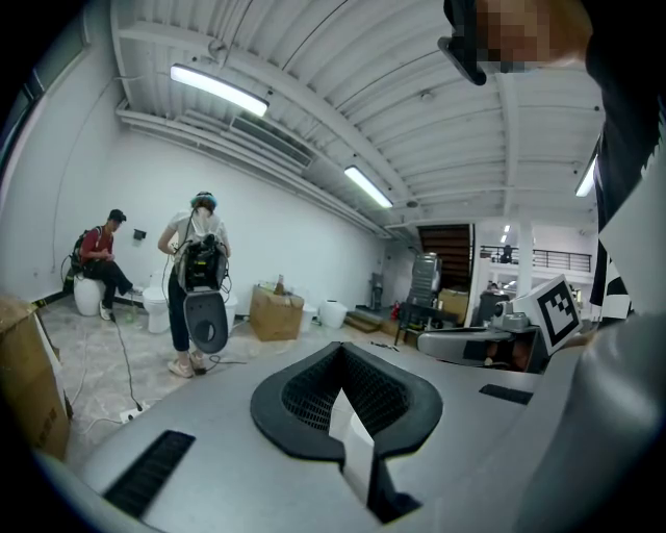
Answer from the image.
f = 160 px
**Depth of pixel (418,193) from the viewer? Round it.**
261 centimeters

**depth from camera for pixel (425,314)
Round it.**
241 centimeters

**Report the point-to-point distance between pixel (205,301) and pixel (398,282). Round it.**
535 centimeters

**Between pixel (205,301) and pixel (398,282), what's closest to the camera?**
pixel (205,301)

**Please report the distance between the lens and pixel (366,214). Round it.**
399 centimeters

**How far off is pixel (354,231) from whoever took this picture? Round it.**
401 centimeters

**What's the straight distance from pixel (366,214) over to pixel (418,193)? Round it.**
157 centimeters

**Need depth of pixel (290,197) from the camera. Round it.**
277 centimeters

